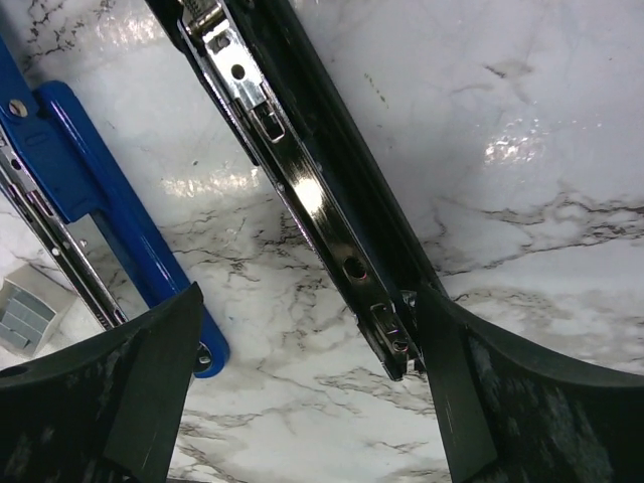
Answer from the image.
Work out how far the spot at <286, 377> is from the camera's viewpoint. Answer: about 212 millimeters
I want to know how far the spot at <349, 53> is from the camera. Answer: about 127 millimeters
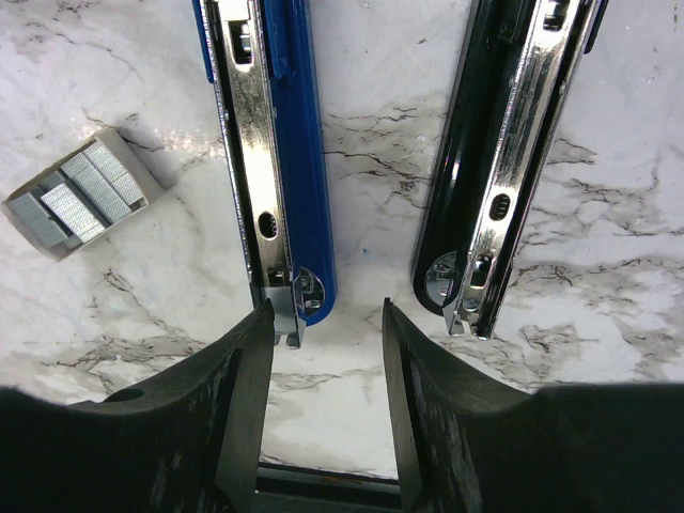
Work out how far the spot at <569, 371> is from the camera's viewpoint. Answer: about 203 millimeters
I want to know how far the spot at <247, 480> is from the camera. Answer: about 108 millimeters
